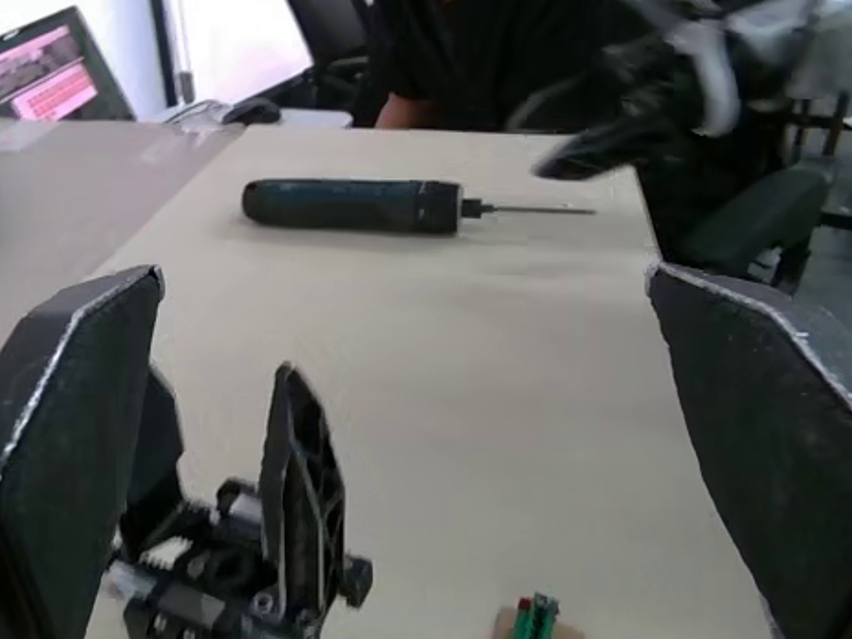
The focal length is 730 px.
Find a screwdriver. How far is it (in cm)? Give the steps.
Position in the image: (344, 204)
Endpoints: (419, 180), (419, 232)
Apparent size = 232 − 180 = 52 px
Actual size ≈ 4.0 cm
Distance from the camera = focal length × actual size / apparent size = 730 × 4.0 / 52 = 56.2 cm
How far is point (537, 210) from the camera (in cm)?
57.8
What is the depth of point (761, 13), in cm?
43.0
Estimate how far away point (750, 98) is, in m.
0.427
